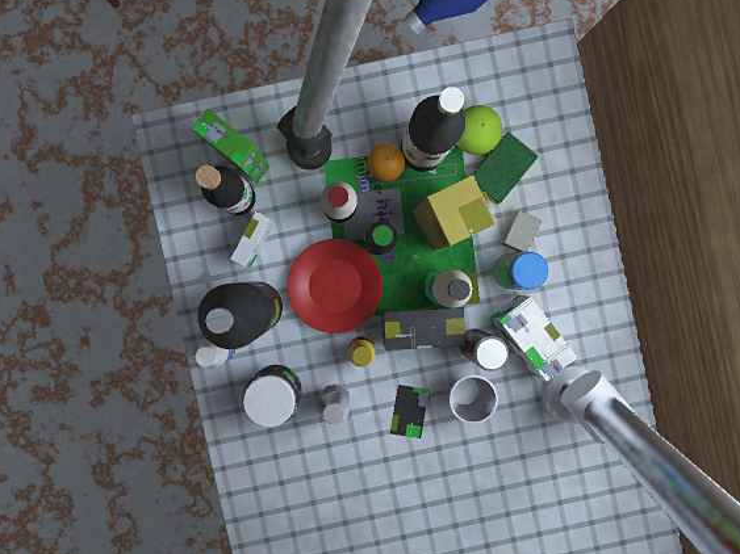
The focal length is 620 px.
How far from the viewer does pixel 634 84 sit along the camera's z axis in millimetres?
1078

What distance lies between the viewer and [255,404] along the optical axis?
0.947 m

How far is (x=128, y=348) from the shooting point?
196.3cm

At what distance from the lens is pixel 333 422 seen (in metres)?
0.936

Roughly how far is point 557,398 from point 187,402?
1.310 meters

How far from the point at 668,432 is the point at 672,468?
2.110ft

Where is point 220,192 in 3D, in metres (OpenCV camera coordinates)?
(-0.211, -0.119, 0.872)

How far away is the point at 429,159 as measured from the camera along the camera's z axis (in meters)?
0.948

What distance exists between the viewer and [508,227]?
105.9 cm

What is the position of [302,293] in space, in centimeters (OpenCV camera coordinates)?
(-11.3, 2.8, 104.6)

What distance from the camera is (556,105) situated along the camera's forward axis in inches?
42.08

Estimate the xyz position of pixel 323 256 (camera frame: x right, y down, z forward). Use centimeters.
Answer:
(-7.8, -3.4, 104.8)

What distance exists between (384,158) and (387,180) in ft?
0.129

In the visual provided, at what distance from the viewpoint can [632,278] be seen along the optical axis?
123.8cm

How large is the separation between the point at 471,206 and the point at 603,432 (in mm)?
349

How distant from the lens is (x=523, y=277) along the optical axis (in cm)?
94.7
